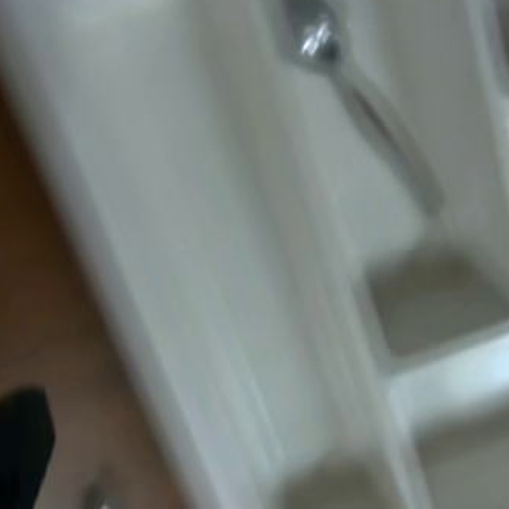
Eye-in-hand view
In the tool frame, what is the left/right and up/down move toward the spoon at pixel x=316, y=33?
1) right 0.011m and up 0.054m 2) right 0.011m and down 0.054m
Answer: 1
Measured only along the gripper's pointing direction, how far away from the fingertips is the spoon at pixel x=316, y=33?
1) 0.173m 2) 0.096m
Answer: 1
